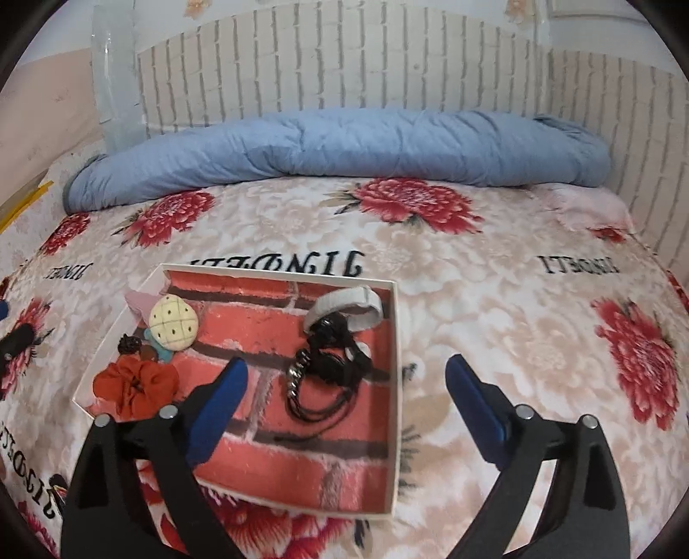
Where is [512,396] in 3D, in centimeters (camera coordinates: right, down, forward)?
(16.5, 11.3, 20.7)

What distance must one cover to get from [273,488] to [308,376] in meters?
0.113

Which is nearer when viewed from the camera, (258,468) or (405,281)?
(258,468)

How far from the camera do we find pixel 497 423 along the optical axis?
0.217 feet

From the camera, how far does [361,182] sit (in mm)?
601

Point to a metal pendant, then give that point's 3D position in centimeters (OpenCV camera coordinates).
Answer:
(296, 372), at (-4.3, 8.0, 22.4)

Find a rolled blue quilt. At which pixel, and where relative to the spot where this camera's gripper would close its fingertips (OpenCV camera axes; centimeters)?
(345, 146), offset (-0.2, -36.3, 45.3)

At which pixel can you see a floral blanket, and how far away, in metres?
(517, 310), 0.291 metres

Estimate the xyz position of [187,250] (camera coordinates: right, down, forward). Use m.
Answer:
(-0.274, -0.054, 0.400)

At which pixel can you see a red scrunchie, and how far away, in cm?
(138, 383), 18.5 cm

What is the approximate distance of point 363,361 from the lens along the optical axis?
23.2cm

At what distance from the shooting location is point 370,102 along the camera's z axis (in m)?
0.848

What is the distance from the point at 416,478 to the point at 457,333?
16.1cm

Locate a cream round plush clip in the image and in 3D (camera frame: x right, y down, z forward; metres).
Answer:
(173, 326), at (-0.180, 0.046, 0.234)

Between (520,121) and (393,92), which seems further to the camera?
(393,92)

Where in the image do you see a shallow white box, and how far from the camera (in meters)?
[394,344], 0.245 meters

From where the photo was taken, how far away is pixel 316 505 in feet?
0.489

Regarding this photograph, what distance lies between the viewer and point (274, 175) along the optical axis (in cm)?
63.0

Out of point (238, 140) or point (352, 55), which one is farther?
point (352, 55)

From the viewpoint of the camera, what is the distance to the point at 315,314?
0.847 ft

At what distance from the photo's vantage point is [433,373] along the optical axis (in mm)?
239

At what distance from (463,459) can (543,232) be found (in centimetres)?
50.1

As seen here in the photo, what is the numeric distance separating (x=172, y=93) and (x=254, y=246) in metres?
1.004
